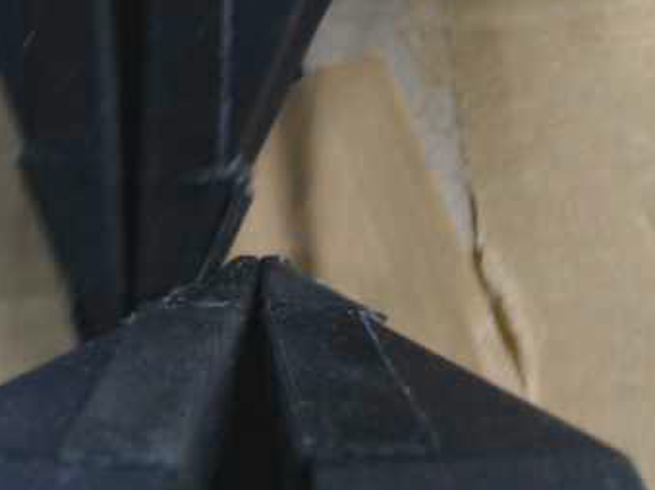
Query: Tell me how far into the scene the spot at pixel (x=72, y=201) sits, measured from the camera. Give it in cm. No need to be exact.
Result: 12 cm
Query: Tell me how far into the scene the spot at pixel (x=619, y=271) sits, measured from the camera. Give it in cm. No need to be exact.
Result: 15 cm
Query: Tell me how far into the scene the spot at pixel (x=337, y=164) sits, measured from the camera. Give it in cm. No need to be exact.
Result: 16 cm
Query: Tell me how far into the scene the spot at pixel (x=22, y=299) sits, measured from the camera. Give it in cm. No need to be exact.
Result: 15 cm
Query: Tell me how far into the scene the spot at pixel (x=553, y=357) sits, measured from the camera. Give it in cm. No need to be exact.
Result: 14 cm
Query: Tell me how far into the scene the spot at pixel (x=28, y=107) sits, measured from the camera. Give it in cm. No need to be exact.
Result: 12 cm
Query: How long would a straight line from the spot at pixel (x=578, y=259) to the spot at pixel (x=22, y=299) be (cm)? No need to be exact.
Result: 7 cm
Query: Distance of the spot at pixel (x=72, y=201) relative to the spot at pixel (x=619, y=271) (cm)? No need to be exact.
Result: 7 cm
